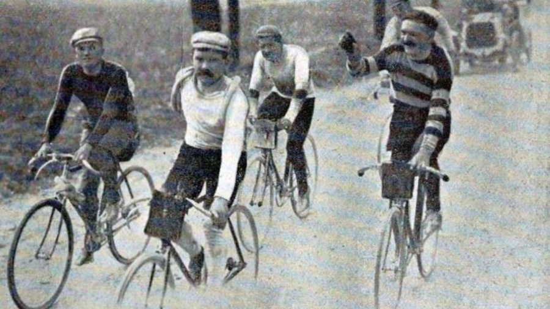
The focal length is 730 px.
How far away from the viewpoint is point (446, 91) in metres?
3.88

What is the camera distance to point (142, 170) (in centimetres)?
443

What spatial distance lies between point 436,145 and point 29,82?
240 cm

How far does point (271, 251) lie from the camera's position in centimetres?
435

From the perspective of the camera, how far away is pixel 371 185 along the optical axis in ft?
14.2

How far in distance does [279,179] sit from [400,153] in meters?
0.88

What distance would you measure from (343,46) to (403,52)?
39 centimetres

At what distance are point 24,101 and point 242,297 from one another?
69.0 inches

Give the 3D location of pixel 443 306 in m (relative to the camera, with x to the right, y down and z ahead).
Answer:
(0.92, 0.83, 3.99)

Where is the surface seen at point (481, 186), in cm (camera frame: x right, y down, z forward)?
(125, 19, 441)

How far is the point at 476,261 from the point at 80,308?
2243 millimetres

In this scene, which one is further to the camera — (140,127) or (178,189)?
(140,127)

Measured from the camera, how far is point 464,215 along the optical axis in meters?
4.40

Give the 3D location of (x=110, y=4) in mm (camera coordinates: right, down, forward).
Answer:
(-987, -899, 4375)

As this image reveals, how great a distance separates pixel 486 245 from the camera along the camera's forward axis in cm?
426

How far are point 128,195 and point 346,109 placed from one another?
1.42m

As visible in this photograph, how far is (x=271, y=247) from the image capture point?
4.38 metres

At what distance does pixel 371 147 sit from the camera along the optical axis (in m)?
4.32

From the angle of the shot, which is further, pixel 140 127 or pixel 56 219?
pixel 140 127

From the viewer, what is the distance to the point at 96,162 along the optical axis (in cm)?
417
